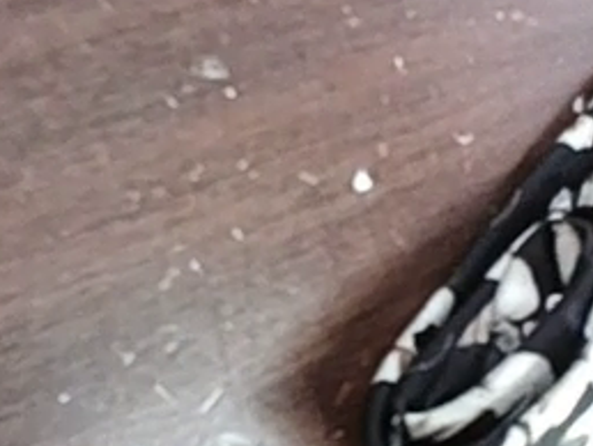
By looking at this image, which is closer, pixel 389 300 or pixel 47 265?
pixel 47 265

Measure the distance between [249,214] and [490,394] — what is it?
39 mm

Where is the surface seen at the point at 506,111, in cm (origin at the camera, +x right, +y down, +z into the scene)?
(3.6, -1.9, 13.0)

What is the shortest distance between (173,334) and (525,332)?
0.155 feet

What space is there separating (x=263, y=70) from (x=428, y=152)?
3.1 cm

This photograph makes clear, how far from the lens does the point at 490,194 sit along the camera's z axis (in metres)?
0.126

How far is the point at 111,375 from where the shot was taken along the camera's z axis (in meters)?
0.092

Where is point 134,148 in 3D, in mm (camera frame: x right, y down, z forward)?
(-20, -9, 96)

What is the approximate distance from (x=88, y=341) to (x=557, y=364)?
2.34 inches

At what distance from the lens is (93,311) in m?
0.092

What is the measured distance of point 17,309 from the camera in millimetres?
87

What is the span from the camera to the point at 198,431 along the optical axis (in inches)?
3.82

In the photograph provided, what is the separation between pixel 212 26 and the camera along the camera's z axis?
0.103m

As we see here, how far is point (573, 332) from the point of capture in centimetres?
9.8

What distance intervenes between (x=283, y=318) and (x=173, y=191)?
0.023 metres

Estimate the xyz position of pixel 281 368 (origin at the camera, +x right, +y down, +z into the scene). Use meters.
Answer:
(-0.002, 0.020, 0.104)

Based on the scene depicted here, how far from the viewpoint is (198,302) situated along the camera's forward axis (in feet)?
0.324

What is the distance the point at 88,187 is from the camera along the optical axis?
0.304 feet

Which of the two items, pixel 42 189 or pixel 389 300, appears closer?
pixel 42 189

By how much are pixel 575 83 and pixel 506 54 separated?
0.019m
